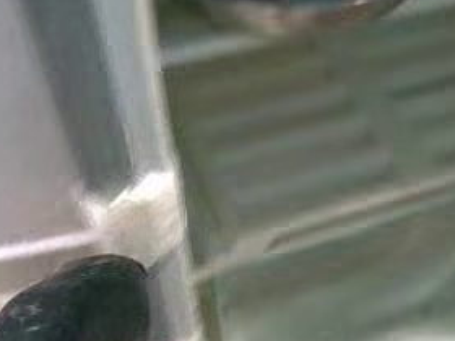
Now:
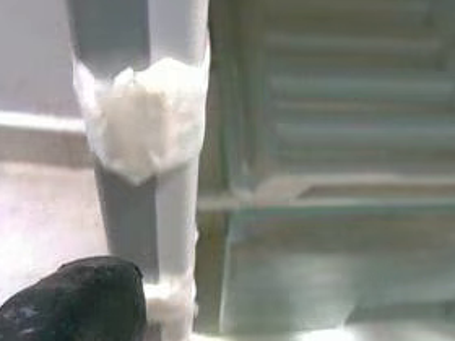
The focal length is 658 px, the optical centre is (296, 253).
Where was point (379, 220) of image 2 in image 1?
[340, 248]
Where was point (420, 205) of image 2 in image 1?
[369, 226]
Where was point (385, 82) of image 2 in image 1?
[311, 133]
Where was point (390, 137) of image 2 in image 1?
[328, 177]
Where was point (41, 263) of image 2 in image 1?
out of view
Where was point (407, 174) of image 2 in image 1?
[350, 204]
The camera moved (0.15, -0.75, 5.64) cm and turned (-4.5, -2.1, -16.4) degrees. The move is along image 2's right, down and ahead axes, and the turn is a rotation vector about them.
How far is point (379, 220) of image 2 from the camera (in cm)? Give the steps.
Match in image 1: (340, 248)
Lens distortion: small
Without the rotation = (340, 248) rotated by (4.5, 2.1, 16.4) degrees = (371, 213)
Parallax in x = 371 - 379 = -8 px, too small to triangulate
Estimated depth ≈ 40.2 cm
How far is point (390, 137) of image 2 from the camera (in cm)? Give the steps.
Match in image 1: (328, 177)
Lens distortion: small
Without the rotation = (328, 177) rotated by (4.5, 2.1, 16.4) degrees = (380, 140)
Parallax in x = 380 - 390 = -10 px
Pixels from centre = 380 - 296 = 84 px
Depth = (focal length · move right - pixels from centre · move ahead) / parallax = (658 · 0.15 - 84 · 5.64) / (-10) = (98.7 - 473.76) / (-10) = -375.06 / (-10) = 37.5 cm
